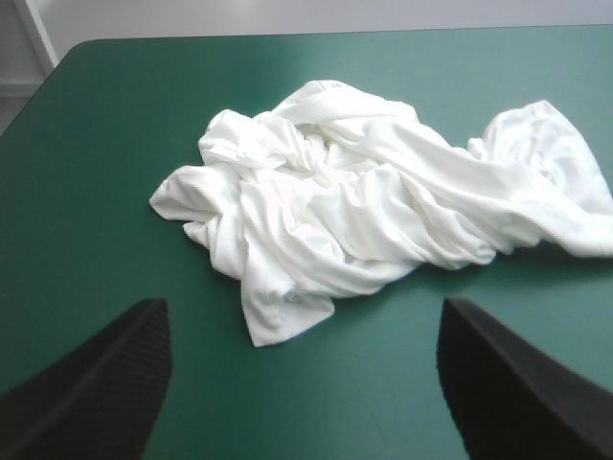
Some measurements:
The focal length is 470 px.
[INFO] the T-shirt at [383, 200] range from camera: 346 mm.
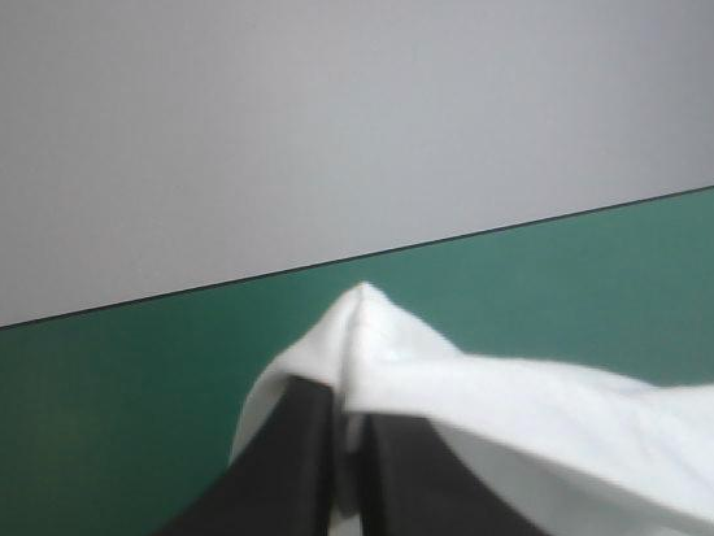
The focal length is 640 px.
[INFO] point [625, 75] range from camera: 461 mm.
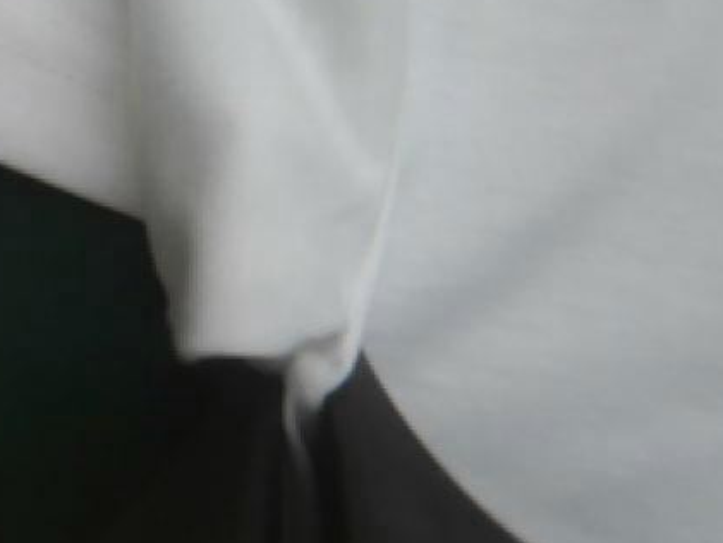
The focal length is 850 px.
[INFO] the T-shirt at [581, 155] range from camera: 136 mm.
